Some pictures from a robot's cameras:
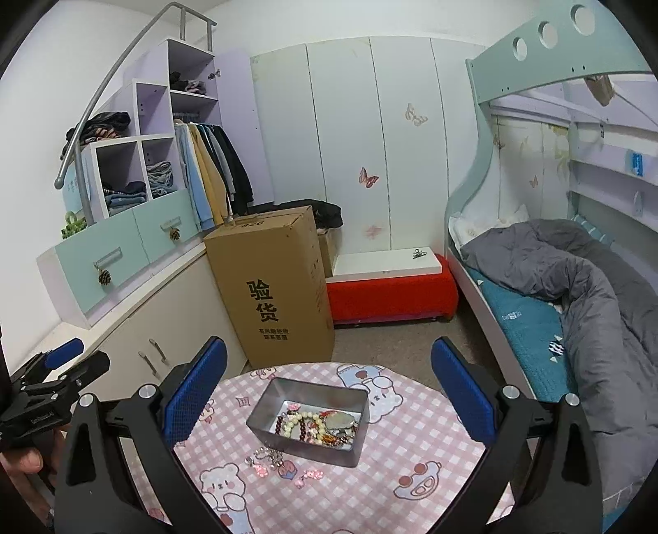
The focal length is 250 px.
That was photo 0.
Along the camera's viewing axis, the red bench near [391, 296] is 140.1 centimeters out.
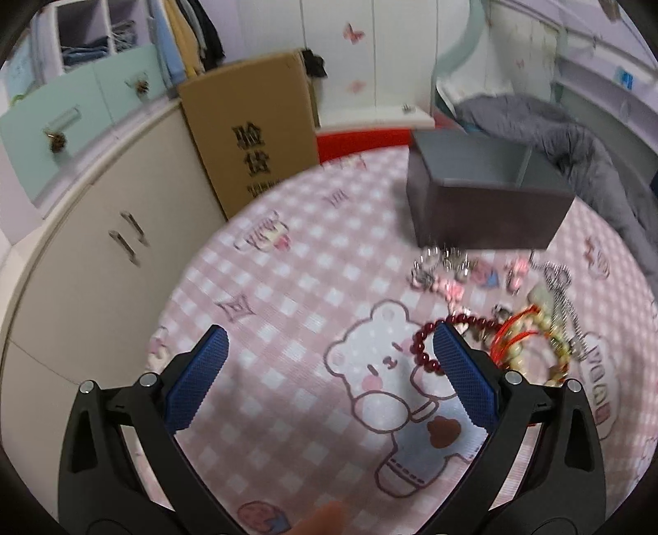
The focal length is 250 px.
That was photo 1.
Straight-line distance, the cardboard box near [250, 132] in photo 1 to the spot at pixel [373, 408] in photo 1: 89.7 centimeters.
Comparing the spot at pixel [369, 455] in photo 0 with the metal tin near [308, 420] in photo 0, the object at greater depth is the metal tin near [308, 420] in photo 0.
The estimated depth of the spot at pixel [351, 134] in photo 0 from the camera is 137.1 centimeters.
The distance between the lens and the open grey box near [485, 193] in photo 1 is 14.9 centimeters.
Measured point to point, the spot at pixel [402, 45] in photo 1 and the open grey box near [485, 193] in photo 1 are 151.8 centimeters apart.
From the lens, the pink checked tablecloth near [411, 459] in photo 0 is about 24.8 centimeters away.
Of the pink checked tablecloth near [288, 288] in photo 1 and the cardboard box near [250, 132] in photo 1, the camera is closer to the pink checked tablecloth.
